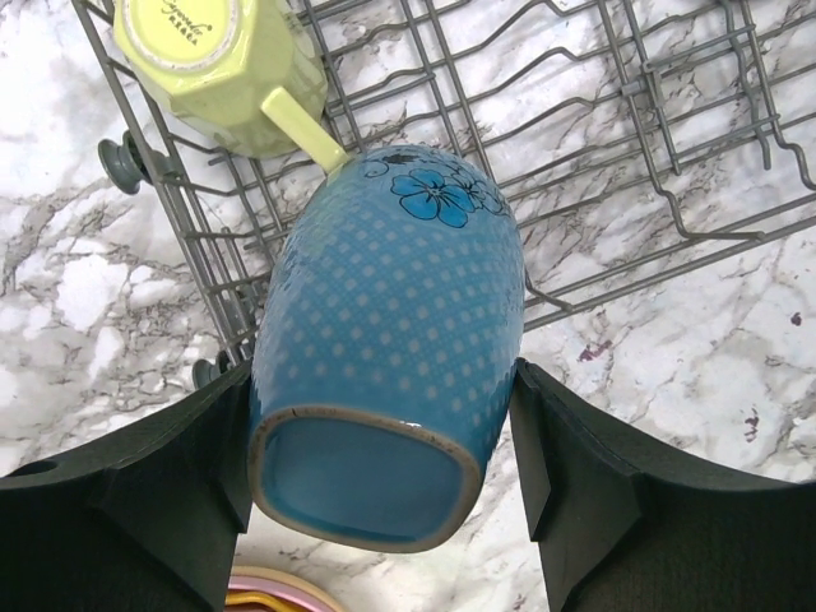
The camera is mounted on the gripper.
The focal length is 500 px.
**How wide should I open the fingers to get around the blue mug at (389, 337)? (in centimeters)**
6.2

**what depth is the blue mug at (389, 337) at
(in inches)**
4.2

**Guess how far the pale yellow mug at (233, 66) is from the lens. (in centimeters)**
20.8

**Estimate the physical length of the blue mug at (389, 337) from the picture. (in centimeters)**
11.5

